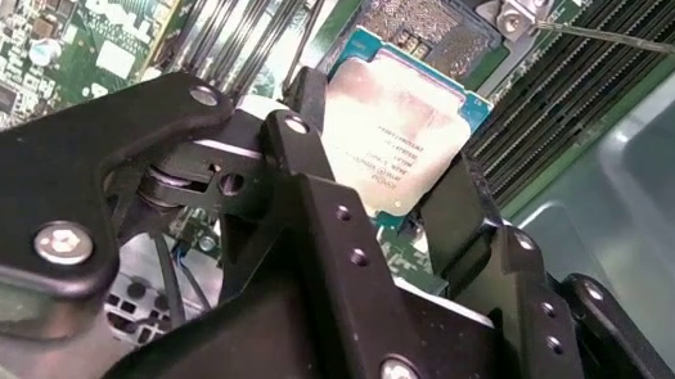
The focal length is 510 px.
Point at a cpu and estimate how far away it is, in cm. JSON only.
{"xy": [404, 143], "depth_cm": 15.1}
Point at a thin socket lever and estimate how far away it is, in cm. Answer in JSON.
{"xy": [616, 36], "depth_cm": 14.9}
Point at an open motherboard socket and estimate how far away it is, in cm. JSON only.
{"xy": [430, 10], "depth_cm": 19.0}
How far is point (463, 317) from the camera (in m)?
0.093
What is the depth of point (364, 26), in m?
0.194
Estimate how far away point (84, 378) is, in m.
0.060
